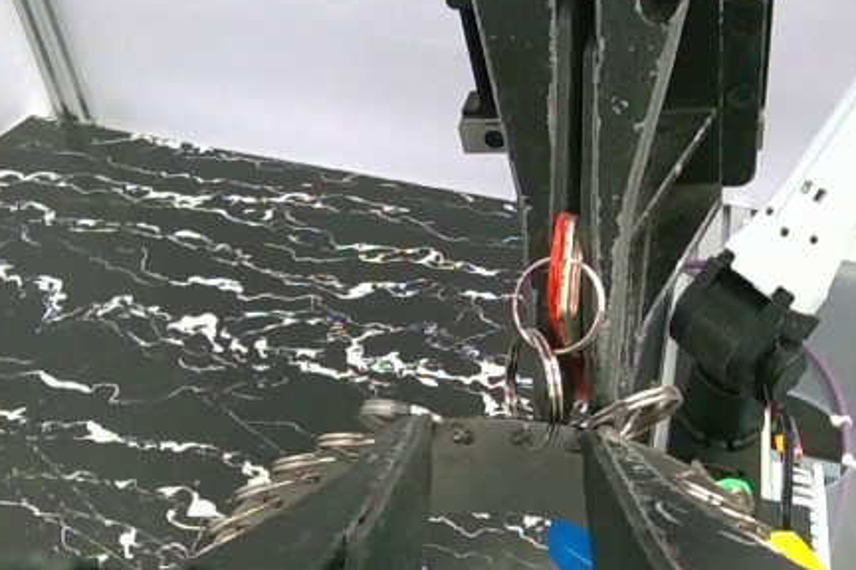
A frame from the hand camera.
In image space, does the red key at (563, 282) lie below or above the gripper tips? above
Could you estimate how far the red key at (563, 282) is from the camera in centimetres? roughly 14.2 cm
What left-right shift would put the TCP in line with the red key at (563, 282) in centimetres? right 1.0 cm
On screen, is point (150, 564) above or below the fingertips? below
